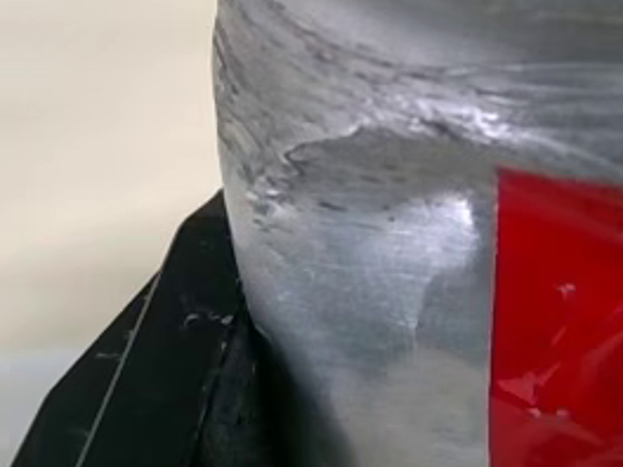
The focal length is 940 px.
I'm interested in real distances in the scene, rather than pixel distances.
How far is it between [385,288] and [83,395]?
0.022m

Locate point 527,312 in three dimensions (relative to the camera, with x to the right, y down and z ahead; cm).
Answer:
(1.3, 0.5, 5.6)

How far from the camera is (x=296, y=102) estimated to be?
5.9cm

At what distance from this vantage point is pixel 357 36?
5.6 centimetres

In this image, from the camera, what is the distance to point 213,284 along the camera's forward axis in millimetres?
74

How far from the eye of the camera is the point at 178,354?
0.068m

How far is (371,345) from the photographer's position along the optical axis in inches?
2.45

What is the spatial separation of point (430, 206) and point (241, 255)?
17 millimetres

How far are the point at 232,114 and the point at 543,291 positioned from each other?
2.4 centimetres

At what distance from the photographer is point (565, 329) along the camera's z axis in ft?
0.183

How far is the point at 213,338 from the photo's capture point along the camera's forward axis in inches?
2.71

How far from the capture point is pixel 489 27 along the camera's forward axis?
52mm

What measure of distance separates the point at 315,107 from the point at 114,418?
25mm

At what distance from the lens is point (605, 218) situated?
0.173 ft

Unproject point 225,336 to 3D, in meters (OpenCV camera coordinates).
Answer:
(-0.006, 0.007, 0.069)

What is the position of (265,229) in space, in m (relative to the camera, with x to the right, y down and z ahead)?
(-0.003, 0.000, 0.064)
